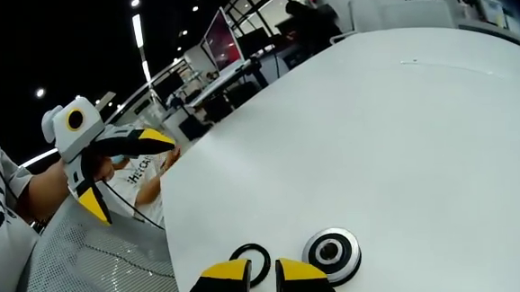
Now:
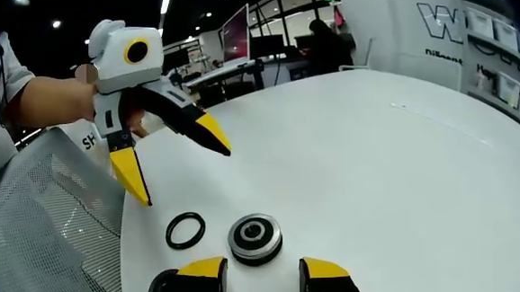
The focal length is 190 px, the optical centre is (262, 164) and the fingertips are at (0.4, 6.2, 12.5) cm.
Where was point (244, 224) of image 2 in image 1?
[317, 244]
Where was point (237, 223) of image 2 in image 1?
[308, 245]
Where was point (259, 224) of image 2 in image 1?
[334, 241]
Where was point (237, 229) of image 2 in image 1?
[311, 252]
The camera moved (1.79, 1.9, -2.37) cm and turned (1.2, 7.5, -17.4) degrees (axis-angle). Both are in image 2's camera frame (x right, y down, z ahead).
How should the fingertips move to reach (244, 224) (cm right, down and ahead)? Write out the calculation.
Same point in image 1: (317, 244)
Lens distortion: too large to triangulate
Depth by eye ≈ 15.0 cm
Right of the camera ≈ -1.5 cm
Down from the camera ≈ 4.9 cm
From the fingertips = (right, down, depth) - fingertips = (-1.5, 4.9, 15.0) - (0.4, 6.2, 12.5) = (-1.9, -1.3, 2.5) cm
Between the fingers? no
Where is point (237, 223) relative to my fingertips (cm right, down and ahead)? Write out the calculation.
Same point in image 1: (308, 245)
Lens distortion: too large to triangulate
Depth by eye ≈ 15.4 cm
Right of the camera ≈ -2.2 cm
Down from the camera ≈ 5.0 cm
From the fingertips = (right, down, depth) - fingertips = (-2.2, 5.0, 15.4) - (0.4, 6.2, 12.5) = (-2.6, -1.2, 2.9) cm
Between the fingers? no
